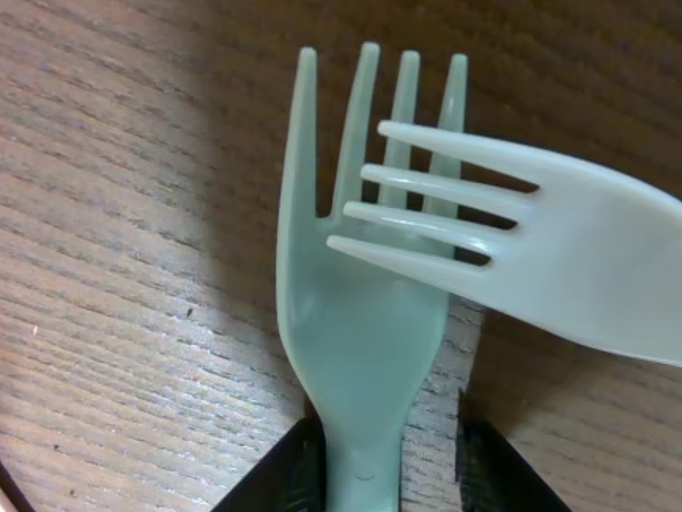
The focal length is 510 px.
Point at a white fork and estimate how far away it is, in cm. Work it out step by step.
Location: (608, 270)
Endpoints: (606, 350), (666, 194)
Size in the image = √((666 − 606)² + (350 − 194)²) = 167 px
True size ≈ 2.4 cm
Depth = focal length × true size / size in the image = 510 × 2.4 / 167 = 7.3 cm
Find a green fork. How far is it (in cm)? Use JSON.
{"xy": [359, 314], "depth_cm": 7.7}
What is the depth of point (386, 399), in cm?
8.4
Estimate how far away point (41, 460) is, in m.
0.102
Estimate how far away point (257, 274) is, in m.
0.081
